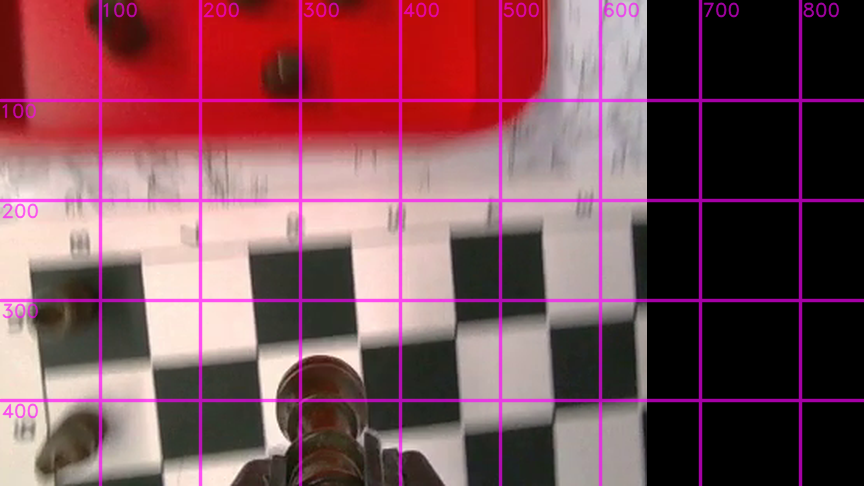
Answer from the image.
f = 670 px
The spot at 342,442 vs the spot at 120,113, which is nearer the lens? The spot at 342,442.
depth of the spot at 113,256 23.0 centimeters.
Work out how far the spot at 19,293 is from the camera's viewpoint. 22.5 centimeters.
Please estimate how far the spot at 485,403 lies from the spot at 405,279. 5.8 centimeters.
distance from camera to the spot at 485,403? 25.2 centimeters.
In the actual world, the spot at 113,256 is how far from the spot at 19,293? 3.4 centimeters.
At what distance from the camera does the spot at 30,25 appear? 22.2 centimeters.
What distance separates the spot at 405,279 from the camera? 24.6 centimeters.
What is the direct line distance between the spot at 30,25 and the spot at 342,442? 19.2 centimeters.
